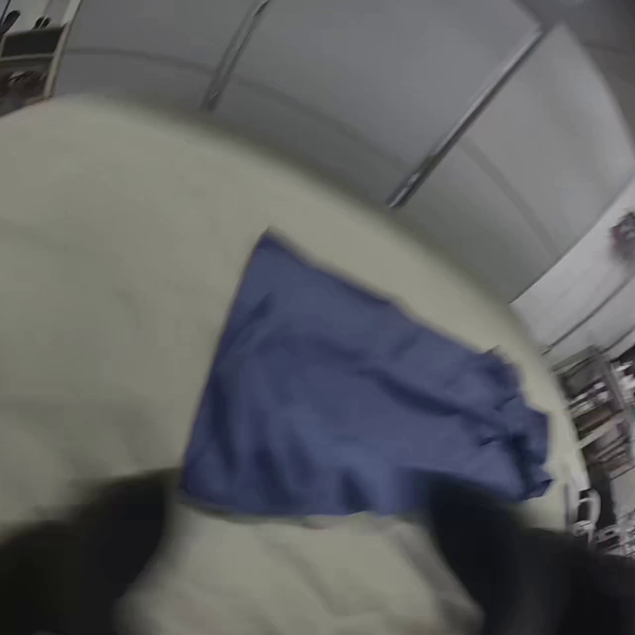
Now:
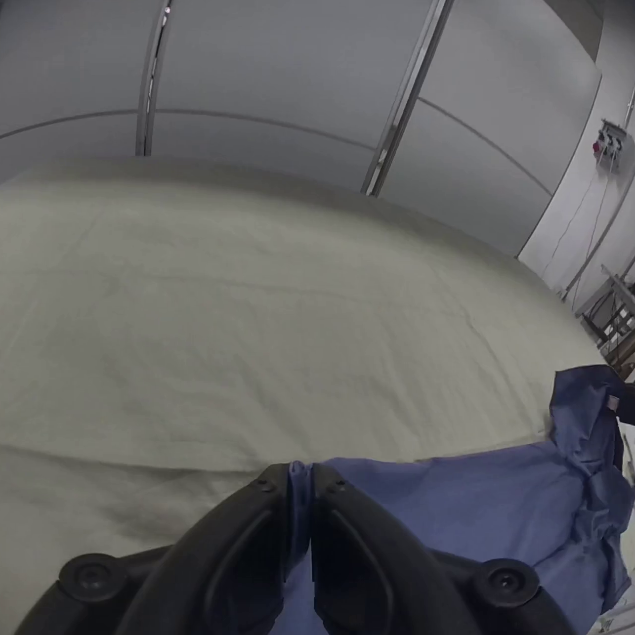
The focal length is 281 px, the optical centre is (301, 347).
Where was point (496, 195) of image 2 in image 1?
[505, 243]
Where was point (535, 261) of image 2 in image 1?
[528, 313]
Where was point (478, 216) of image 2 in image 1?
[483, 256]
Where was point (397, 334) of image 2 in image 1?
[392, 297]
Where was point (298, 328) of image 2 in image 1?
[328, 265]
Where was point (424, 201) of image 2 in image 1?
[439, 229]
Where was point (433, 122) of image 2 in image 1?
[464, 164]
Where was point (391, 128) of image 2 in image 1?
[427, 157]
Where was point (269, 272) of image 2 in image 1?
[313, 226]
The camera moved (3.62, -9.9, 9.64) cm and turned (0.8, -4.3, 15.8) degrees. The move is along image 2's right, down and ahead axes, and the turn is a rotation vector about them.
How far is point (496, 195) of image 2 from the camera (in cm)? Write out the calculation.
Match in image 1: (505, 243)
Lens distortion: too large to triangulate
Depth ~ 115.9 cm
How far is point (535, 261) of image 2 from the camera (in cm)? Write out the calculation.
Match in image 1: (528, 313)
Lens distortion: too large to triangulate
Depth ~ 180.5 cm
